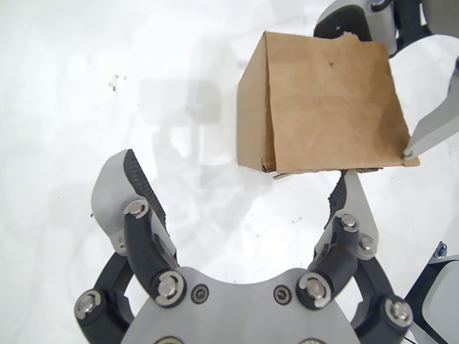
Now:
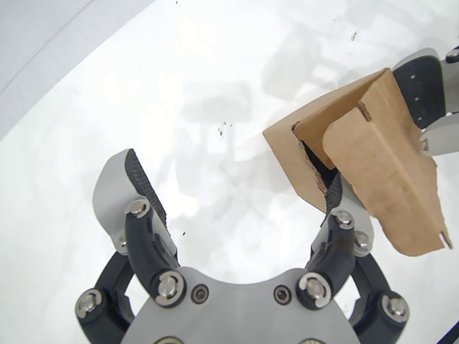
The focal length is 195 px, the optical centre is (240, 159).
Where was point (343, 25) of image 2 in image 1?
out of view
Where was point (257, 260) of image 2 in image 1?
[187, 230]
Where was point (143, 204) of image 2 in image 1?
on the gripper
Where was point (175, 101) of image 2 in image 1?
[51, 58]
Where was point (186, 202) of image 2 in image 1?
[86, 176]
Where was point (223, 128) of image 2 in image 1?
[116, 82]
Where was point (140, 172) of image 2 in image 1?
on the gripper
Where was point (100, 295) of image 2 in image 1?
on the gripper
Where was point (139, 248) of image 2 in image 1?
on the gripper
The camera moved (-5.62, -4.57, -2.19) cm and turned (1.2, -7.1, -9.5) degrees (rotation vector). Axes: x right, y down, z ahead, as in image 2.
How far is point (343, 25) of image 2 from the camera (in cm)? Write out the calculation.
Same point in image 1: out of view, so can't triangulate
Depth by eye ≈ 20.0 cm
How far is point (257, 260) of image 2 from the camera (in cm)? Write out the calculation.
Same point in image 1: (187, 230)
Lens distortion: small
With the camera's turn undone = (187, 230) rotated by (-1.2, 7.1, 9.5) degrees = (201, 225)
Shift in x = 201 - 257 = -56 px
Pixels from centre = 201 - 240 = -39 px
Depth = (focal length * move right - pixels from centre * move ahead) / shift = (195 * (-5.62) - (-39) * (-2.19)) / (-56) = (-1095.9 - 85.41) / (-56) = -1181.31 / (-56) = 21.1 cm
